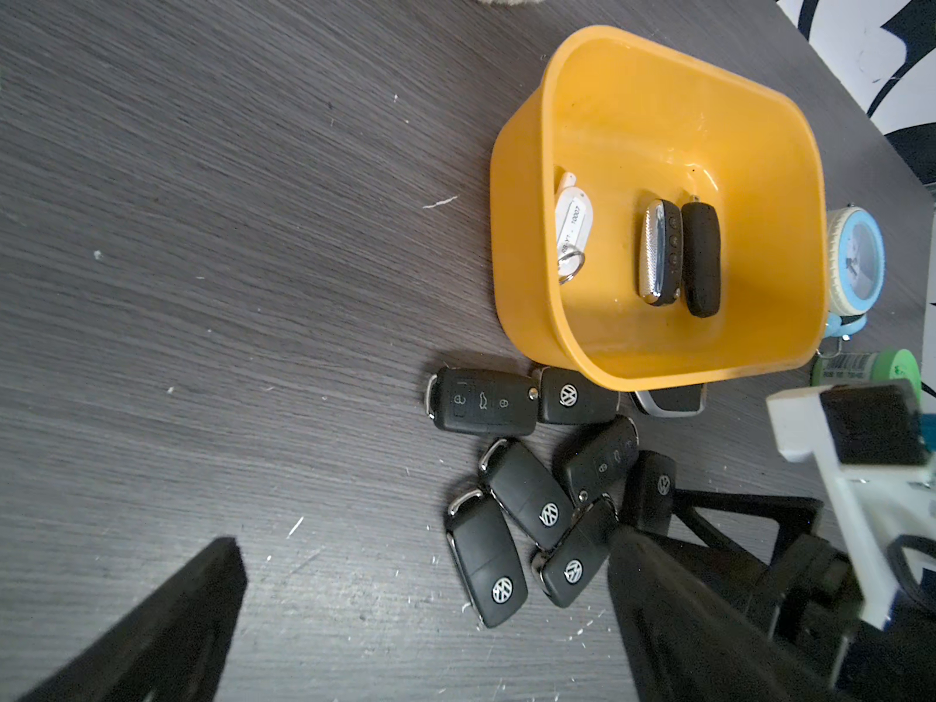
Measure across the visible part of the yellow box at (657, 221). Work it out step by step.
True size ≈ 16.8 cm
Edges: (649, 42), (666, 386)
Size in the image = √((666 − 649)² + (386 − 42)²) = 344 px
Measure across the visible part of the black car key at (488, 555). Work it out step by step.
True size ≈ 3.3 cm
Edges: (458, 567), (515, 546)
Size in the image = √((515 − 458)² + (567 − 546)²) = 61 px
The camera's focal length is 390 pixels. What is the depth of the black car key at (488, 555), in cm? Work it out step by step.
Distance from the camera = focal length × true size / size in the image = 390 × 3.3 / 61 = 21.1 cm
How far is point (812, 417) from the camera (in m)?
0.176
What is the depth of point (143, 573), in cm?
16.3
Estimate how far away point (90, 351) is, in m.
0.159
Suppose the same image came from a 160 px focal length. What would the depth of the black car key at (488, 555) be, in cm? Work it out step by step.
Distance from the camera = focal length × true size / size in the image = 160 × 3.3 / 61 = 8.7 cm
